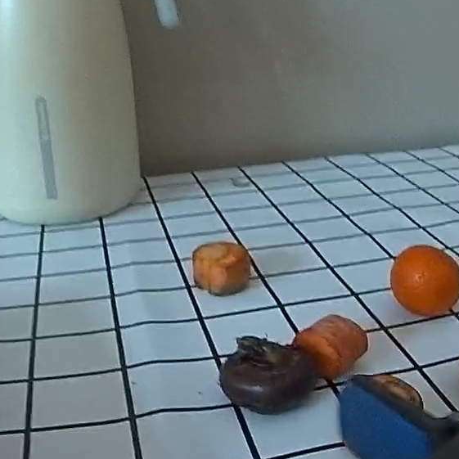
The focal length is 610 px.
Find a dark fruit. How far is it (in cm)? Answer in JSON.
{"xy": [266, 378], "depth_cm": 25.6}
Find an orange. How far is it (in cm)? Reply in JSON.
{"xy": [425, 275], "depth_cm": 31.0}
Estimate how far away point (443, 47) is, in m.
0.615
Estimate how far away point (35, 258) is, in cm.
44.1
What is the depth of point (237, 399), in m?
0.262
